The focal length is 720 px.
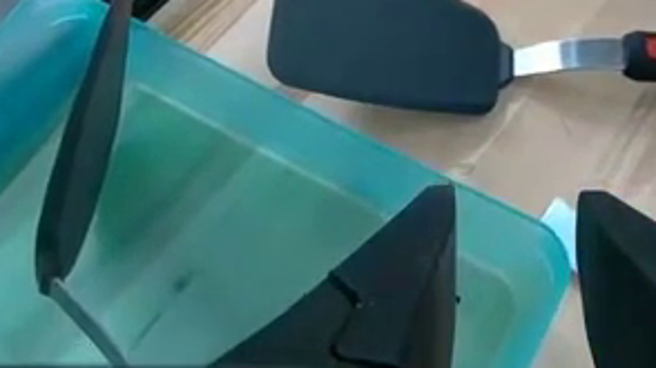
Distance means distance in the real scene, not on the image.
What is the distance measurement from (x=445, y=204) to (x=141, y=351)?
10.42 inches

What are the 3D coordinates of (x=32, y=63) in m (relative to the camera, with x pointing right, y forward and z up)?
(-0.125, 0.331, 0.053)

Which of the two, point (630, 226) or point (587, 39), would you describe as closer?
point (630, 226)

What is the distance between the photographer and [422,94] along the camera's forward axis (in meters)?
0.342

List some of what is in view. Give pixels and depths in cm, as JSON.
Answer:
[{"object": "black utensil", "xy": [81, 148], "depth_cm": 26.9}]

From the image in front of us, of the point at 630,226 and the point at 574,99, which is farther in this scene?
the point at 574,99

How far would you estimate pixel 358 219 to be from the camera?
346 mm

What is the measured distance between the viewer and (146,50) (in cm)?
35.1

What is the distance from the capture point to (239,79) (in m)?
0.328

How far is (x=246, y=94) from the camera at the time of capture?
0.333 meters

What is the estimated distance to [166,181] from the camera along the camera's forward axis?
1.182 feet

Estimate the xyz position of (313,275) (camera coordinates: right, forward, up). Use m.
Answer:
(-0.005, 0.340, -0.041)

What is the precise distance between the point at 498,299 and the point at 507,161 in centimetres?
7.7

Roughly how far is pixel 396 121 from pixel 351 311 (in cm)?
29.6

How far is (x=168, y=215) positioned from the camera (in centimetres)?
35.5

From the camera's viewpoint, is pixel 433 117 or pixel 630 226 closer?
pixel 630 226

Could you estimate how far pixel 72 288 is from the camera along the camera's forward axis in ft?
1.144

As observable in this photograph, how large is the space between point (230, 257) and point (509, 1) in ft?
0.644
